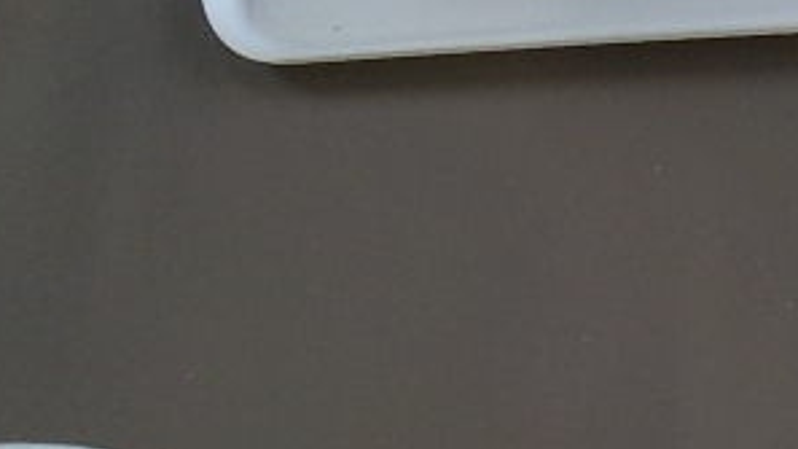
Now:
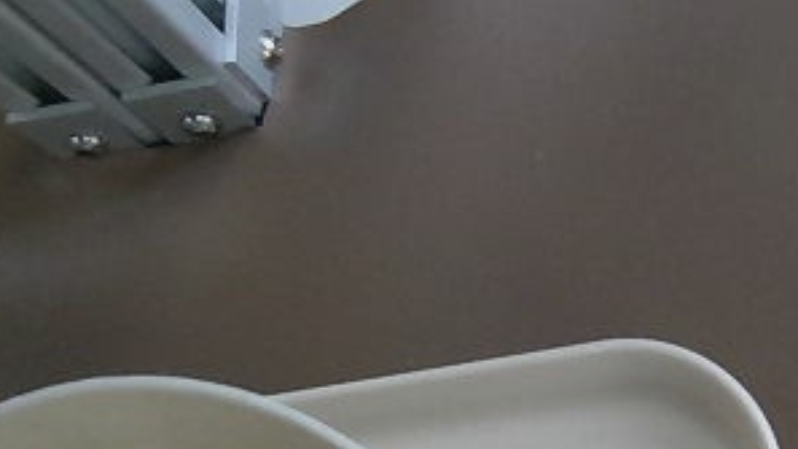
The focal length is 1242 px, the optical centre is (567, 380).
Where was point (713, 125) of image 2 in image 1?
out of view
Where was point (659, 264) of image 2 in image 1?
out of view
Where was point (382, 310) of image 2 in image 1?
out of view
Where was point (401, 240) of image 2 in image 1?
out of view
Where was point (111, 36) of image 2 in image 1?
out of view
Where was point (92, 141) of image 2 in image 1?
out of view
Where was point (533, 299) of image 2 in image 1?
out of view
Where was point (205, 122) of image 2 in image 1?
out of view
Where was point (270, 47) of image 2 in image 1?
out of view
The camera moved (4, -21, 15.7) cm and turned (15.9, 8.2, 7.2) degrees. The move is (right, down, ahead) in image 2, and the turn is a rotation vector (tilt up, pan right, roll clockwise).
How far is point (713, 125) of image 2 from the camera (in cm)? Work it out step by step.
In image 1: out of view, so can't triangulate
Estimated depth ~ 29.3 cm
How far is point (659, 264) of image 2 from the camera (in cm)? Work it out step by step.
In image 1: out of view, so can't triangulate
Estimated depth ~ 28.6 cm
